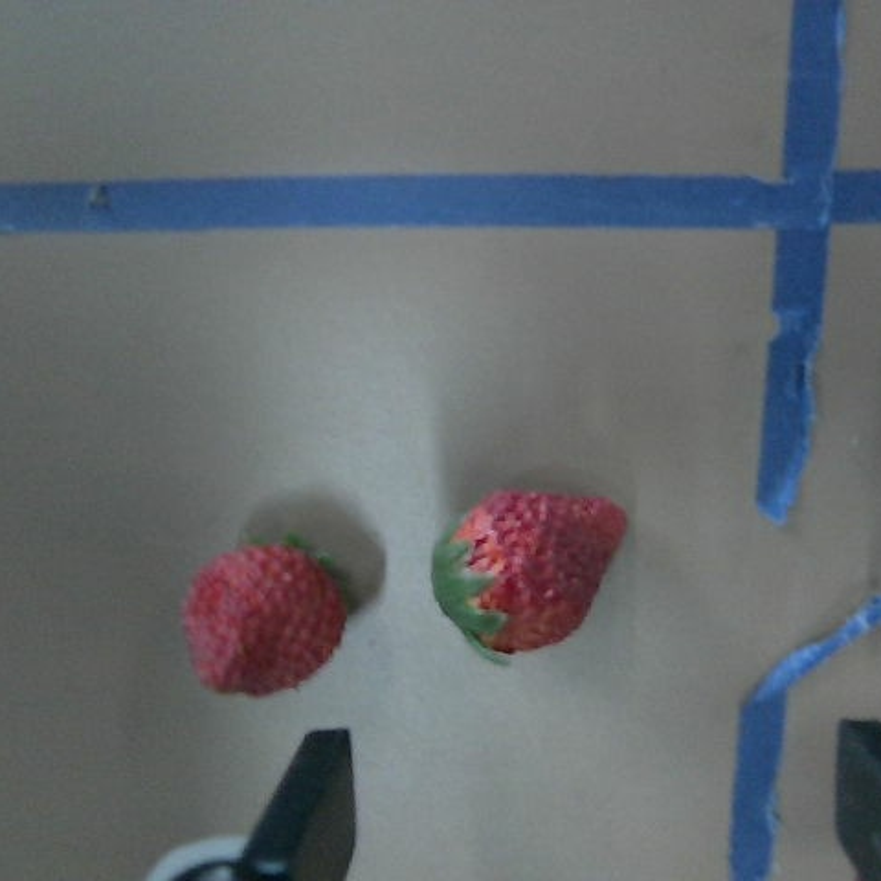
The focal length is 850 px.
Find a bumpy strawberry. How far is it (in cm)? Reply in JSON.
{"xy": [520, 568], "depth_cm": 15.5}
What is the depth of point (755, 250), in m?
0.162
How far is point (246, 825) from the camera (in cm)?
19.8
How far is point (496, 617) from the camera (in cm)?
15.3
